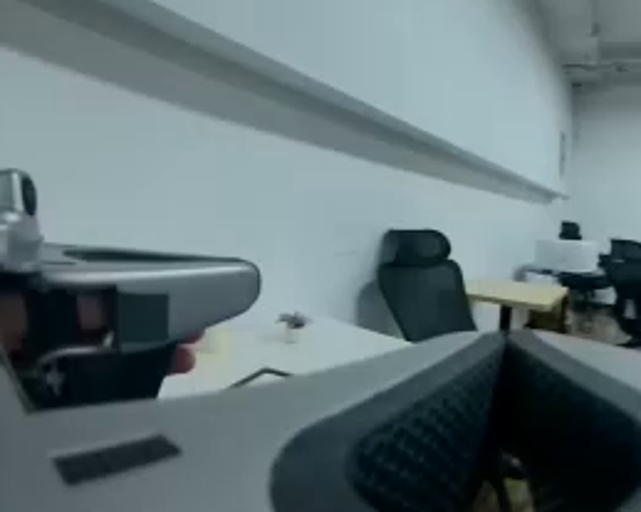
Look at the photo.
### From the camera, how far is the spot at pixel (501, 110)?
(1) 202 cm
(2) 122 cm
(1) 202 cm

### If I drew a straight line from the spot at pixel (587, 305) to the spot at pixel (412, 63), how long would it be?
(1) 389 cm
(2) 251 cm
(1) 389 cm

### Okay, how far behind the spot at pixel (221, 1) does the spot at pixel (587, 305) sit?
(1) 138 cm
(2) 292 cm
(3) 1312 cm
(4) 619 cm
(2) 292 cm

### Assess if the spot at pixel (525, 127) is at a larger distance from the camera than the spot at pixel (444, 290).
(1) No
(2) Yes
(2) Yes

### depth of the spot at pixel (327, 33)
(1) 142 cm
(2) 101 cm
(3) 71 cm
(2) 101 cm

### Range to the spot at pixel (412, 63)?
(1) 233 cm
(2) 131 cm
(2) 131 cm

### Let me check the distance from the spot at pixel (221, 1) to the spot at pixel (444, 290).
(1) 94 cm
(2) 137 cm
(3) 200 cm
(2) 137 cm

